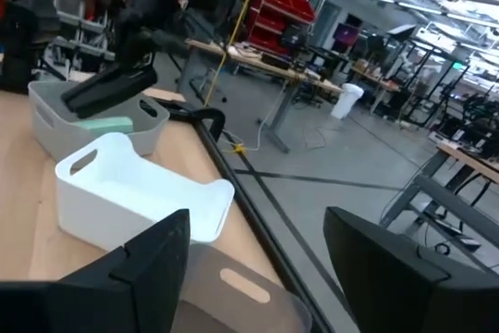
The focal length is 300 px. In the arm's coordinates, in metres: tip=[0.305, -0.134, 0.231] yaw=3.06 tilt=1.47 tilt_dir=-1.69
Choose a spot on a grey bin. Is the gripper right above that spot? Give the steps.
Grey bin: pixel (61, 135)
Spot straight below the gripper: below the picture
Offset right in the picture ~ -0.202 m
Offset up in the picture ~ 0.308 m
Picture right, in the arm's axes = (cos(yaw), sin(yaw)) = (cos(3.06), sin(3.06)) = (-0.997, 0.082)
Picture up, in the arm's axes = (-sin(yaw), cos(yaw)) = (-0.082, -0.997)
Move = offset right * picture right + offset up * picture up = -0.202 * (-0.997, 0.082) + 0.308 * (-0.082, -0.997) = (0.176, -0.324) m
Target = tip + move = (0.305, -0.134) + (0.176, -0.324) = (0.481, -0.458) m
Length of the move = sqrt(0.176**2 + (-0.324)**2) = 0.369 m
Lined up (within 0.02 m)? 0.369 >= 0.02, so no
